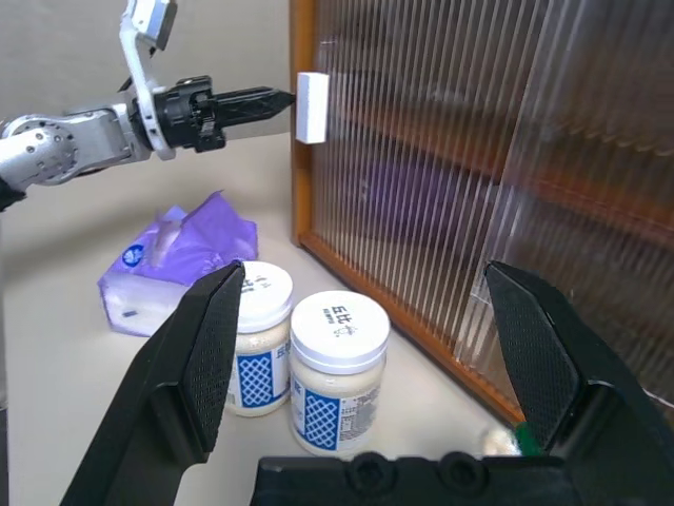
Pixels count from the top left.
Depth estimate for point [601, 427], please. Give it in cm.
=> About 6.8 cm
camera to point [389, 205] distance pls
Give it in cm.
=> About 31.2 cm
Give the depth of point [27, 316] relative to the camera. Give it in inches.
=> About 13.2 in
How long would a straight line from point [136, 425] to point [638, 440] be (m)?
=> About 0.075 m
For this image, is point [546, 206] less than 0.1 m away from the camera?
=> No
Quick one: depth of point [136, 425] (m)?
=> About 0.062 m
